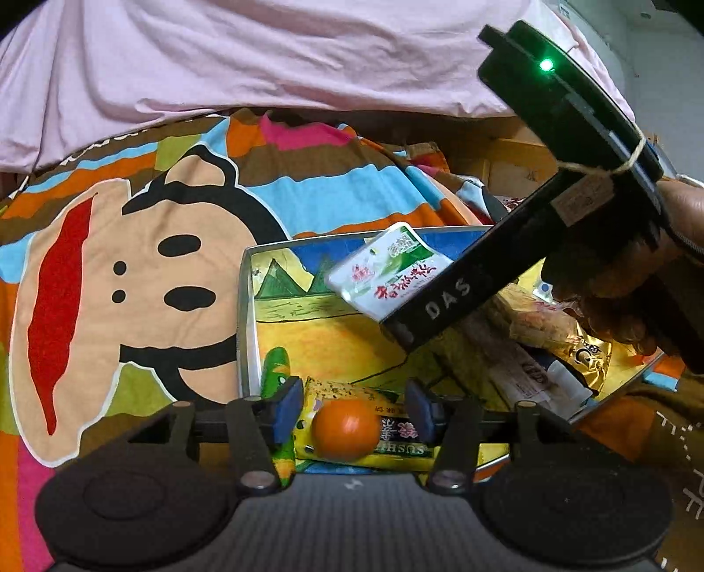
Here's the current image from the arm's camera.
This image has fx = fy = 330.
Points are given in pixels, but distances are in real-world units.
- point <174, 123> to point <109, 381> dist: 0.405 m
- closer to viewer point <109, 381> vs point <318, 54>: point <109, 381>
- Distance (point <176, 442>, point <250, 472>): 0.025 m
- camera-to-point <174, 123> distance: 0.385 m
- point <202, 126> depth from viewpoint: 0.380 m
